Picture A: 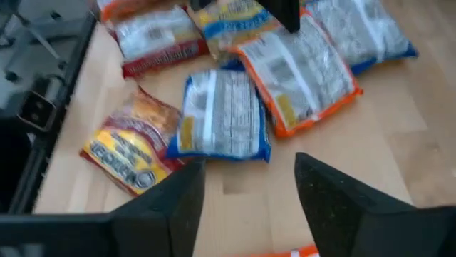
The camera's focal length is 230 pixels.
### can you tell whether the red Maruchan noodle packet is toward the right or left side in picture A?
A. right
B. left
B.

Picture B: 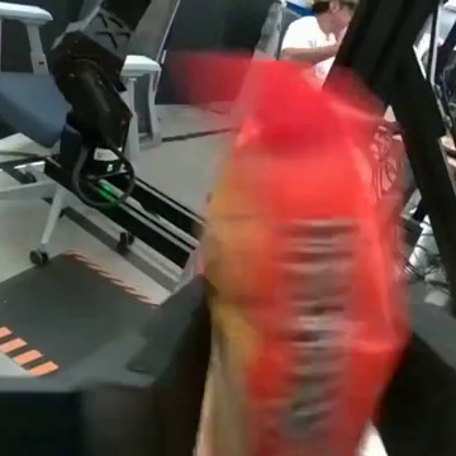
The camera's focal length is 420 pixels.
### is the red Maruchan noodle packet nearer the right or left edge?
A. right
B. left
A.

